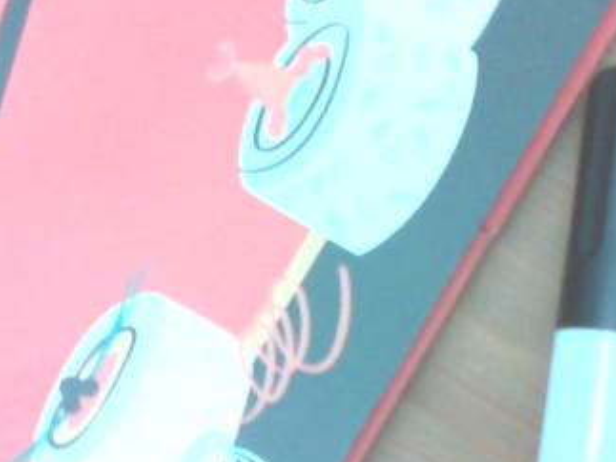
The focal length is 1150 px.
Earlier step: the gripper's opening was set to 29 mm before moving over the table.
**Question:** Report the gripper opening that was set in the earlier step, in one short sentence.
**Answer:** The gripper opening was set to 29 mm.

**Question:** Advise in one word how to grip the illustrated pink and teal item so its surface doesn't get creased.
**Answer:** Gently

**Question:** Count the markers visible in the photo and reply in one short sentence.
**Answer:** There is one marker visible.

**Question:** At what distance from the camera does point (54, 10) appear?
**Answer:** 151 mm

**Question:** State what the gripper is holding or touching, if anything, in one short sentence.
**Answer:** No gripper is visible in the photo, so nothing can be seen being held or touched.

**Question:** Quick check: how far is point (309, 233) from point (248, 180)?
**Answer:** 10 mm

